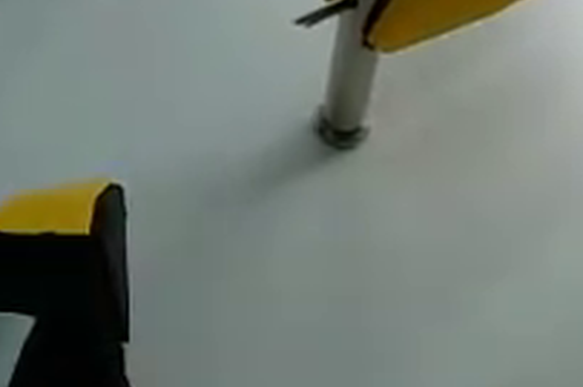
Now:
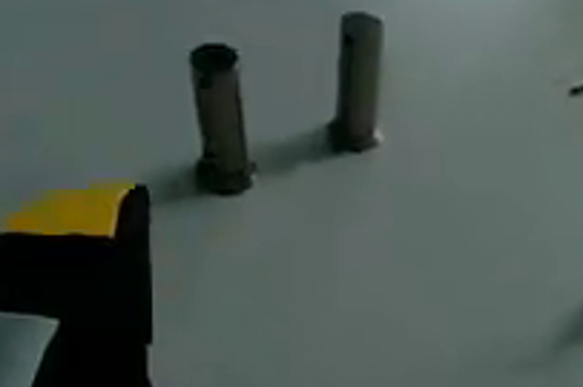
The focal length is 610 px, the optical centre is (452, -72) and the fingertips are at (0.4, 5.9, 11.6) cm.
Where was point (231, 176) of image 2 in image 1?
out of view
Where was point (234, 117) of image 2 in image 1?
out of view
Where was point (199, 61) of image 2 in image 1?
out of view
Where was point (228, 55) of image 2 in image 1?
out of view
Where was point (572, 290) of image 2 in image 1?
[276, 121]
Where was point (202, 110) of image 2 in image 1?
out of view
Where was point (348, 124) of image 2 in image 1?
out of view
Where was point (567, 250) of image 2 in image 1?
[273, 79]
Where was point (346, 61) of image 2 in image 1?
out of view
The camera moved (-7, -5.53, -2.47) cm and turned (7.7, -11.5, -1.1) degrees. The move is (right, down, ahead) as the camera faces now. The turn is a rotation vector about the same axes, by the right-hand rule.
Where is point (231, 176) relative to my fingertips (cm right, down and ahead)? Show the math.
In image 1: out of view, so can't triangulate
Depth by eye ≈ 22.8 cm
Right of the camera ≈ -9.3 cm
Down from the camera ≈ 10.4 cm
Offset = (right, down, depth) − fingertips = (-9.3, 10.4, 22.8) − (0.4, 5.9, 11.6) = (-9.7, 4.5, 11.2) cm
Between the fingers? no
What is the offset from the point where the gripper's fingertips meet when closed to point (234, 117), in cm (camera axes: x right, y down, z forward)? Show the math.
In image 1: out of view, so can't triangulate
Depth by eye ≈ 22.1 cm
Right of the camera ≈ -8.6 cm
Down from the camera ≈ 7.5 cm
Offset = (right, down, depth) − fingertips = (-8.6, 7.5, 22.1) − (0.4, 5.9, 11.6) = (-9.0, 1.6, 10.5) cm
Between the fingers? no
